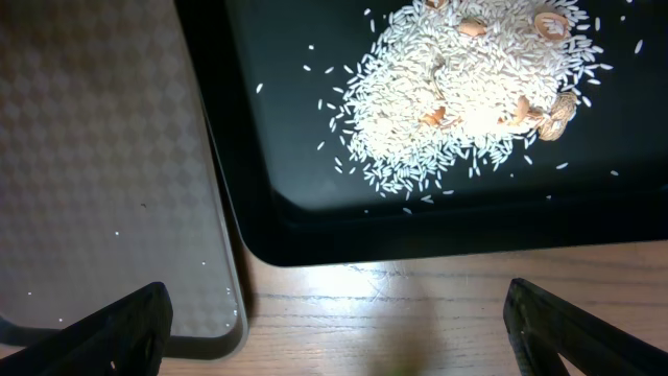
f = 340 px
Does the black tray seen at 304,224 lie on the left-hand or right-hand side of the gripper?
Left
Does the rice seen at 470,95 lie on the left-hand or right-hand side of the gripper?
Right
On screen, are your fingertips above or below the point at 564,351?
Above
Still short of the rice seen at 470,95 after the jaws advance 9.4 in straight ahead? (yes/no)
No
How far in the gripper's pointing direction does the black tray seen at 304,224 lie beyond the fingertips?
14.0 cm
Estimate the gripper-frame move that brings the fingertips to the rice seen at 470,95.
Right 7.9 cm, then up 3.8 cm, then forward 12.6 cm
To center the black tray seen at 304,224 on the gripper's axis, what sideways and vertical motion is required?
Left 2.0 cm, then down 5.5 cm
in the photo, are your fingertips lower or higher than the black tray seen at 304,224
Lower
